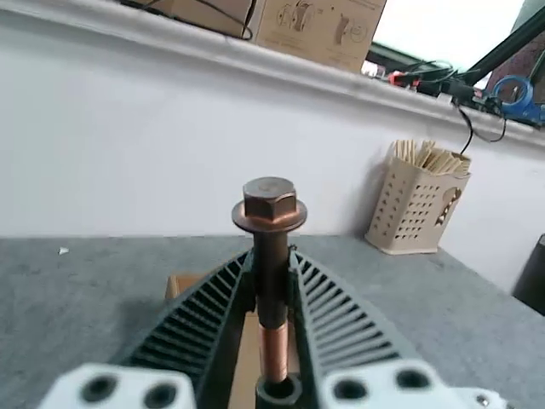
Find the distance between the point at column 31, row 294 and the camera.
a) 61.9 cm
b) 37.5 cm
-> b) 37.5 cm
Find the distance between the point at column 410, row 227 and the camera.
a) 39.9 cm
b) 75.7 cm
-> b) 75.7 cm
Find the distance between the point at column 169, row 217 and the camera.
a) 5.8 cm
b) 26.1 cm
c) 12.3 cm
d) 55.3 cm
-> d) 55.3 cm
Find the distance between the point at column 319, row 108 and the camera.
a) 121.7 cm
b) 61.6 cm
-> b) 61.6 cm
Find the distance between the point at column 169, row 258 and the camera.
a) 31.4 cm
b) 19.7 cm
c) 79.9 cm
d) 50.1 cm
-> d) 50.1 cm
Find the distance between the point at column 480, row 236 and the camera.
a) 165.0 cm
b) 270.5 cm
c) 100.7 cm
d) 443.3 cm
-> c) 100.7 cm
